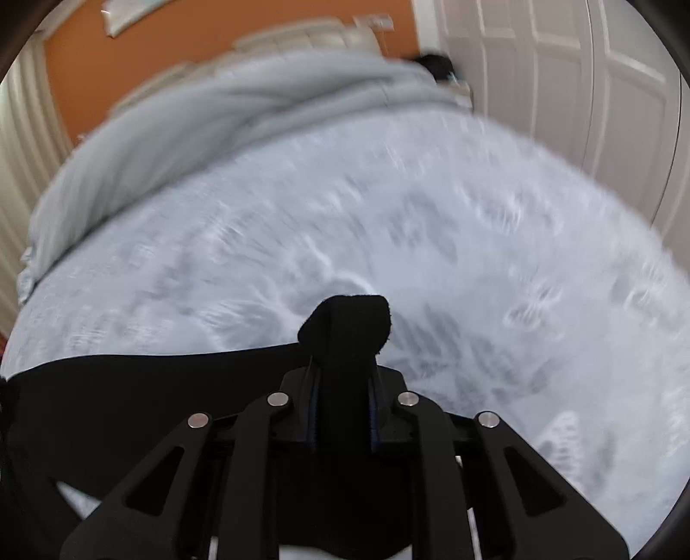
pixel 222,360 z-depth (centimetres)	16
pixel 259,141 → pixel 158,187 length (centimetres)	30
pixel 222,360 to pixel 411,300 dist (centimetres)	14
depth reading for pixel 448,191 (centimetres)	27
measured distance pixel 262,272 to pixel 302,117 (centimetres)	55
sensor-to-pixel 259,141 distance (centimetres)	58
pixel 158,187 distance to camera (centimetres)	55
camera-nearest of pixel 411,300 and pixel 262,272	pixel 411,300
